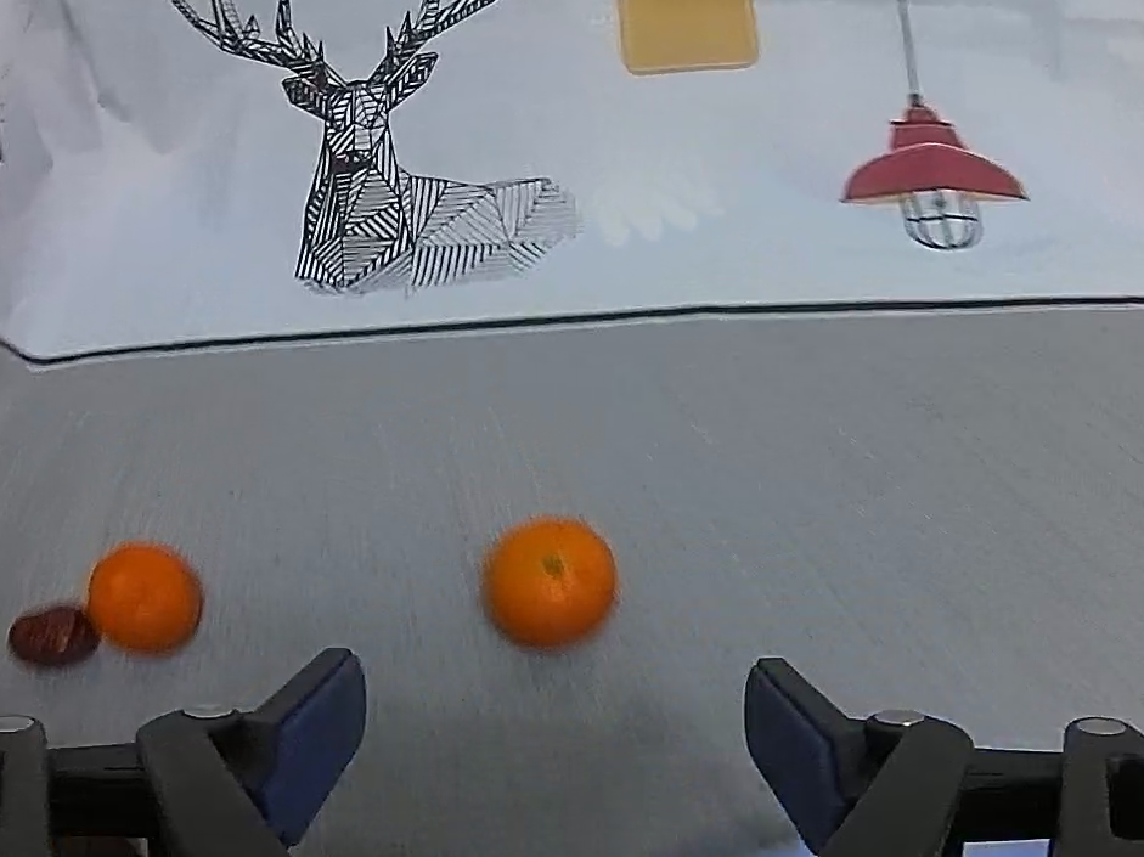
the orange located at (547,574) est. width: 3.9 cm
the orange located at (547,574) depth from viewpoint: 25.4 cm
